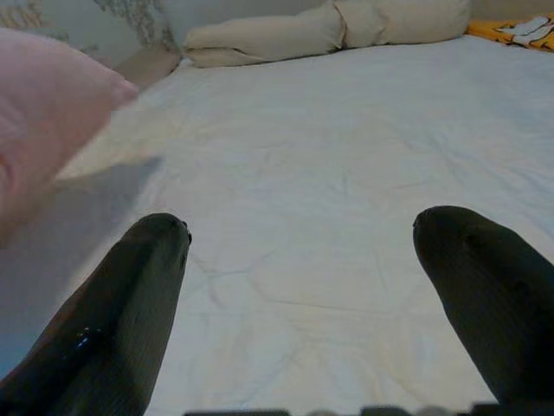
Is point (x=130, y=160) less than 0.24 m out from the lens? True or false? false
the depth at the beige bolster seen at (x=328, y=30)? about 1.017 m
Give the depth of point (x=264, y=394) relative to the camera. about 0.225 m
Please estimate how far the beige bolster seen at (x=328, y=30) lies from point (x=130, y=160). about 0.737 m
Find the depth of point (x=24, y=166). about 0.358 m
